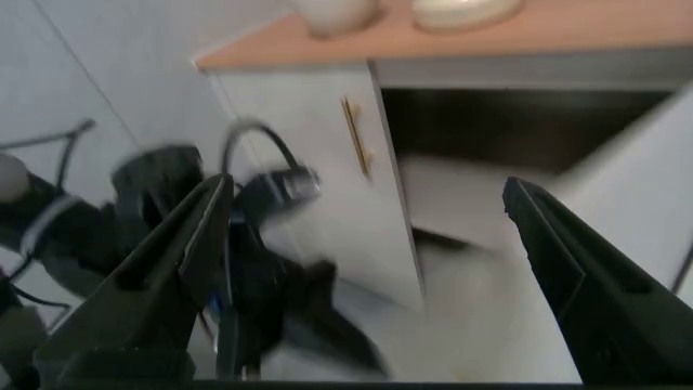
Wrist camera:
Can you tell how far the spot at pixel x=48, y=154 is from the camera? About 63.1 centimetres.
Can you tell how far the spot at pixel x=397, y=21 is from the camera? About 49.6 centimetres.
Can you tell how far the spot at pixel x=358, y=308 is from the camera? About 105.8 centimetres.
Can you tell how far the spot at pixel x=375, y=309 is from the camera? About 104.0 centimetres.
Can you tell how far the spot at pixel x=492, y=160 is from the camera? About 74.4 centimetres.
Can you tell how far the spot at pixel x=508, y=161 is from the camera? About 73.0 centimetres.
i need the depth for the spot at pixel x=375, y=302 About 105.2 centimetres.
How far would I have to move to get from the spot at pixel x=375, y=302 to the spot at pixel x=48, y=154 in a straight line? About 84.4 centimetres.
